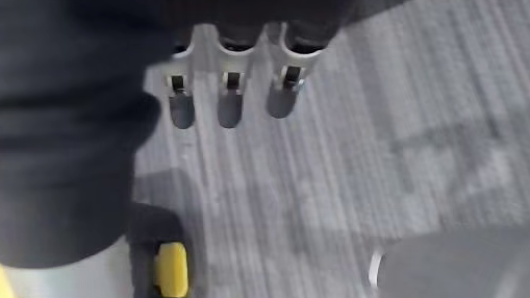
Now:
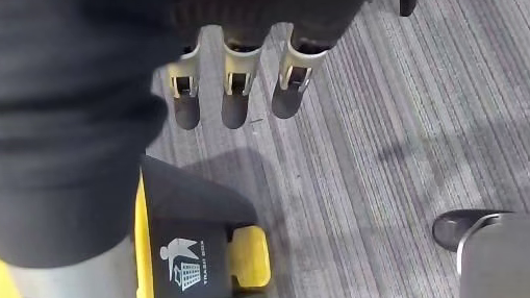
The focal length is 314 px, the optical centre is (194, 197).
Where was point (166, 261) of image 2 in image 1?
hidden
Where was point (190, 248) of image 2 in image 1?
hidden
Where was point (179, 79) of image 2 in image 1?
on the gripper
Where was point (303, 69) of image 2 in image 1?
on the gripper
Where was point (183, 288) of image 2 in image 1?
out of view
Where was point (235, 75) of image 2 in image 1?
on the gripper
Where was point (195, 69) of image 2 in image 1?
on the gripper
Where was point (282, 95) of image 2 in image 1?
on the gripper
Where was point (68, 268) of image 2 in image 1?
on the gripper
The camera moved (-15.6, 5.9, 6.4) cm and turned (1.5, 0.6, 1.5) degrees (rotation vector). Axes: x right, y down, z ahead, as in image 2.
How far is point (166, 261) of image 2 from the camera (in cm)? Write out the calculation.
In image 1: hidden, so can't triangulate
Estimated depth ≈ 36.0 cm
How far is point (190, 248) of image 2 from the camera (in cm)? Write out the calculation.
In image 1: hidden, so can't triangulate
Estimated depth ≈ 41.7 cm
